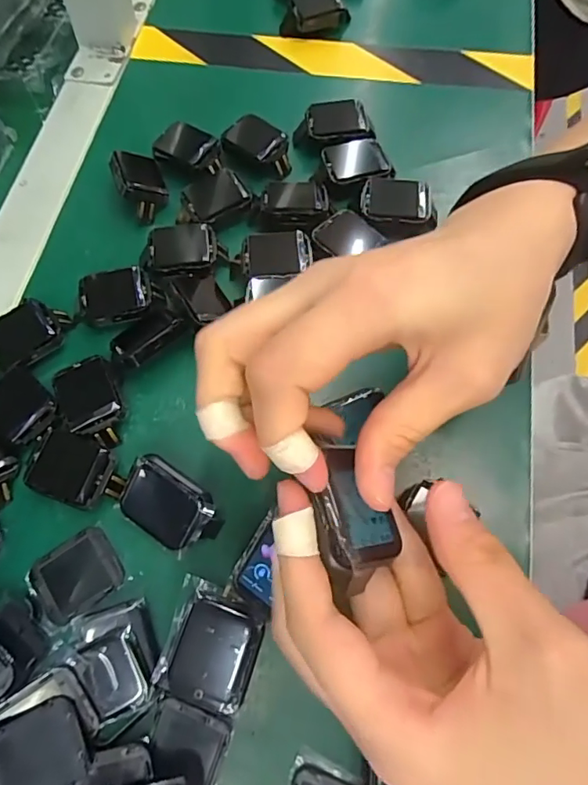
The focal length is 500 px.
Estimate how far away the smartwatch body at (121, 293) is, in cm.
29.3
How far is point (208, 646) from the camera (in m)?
0.212
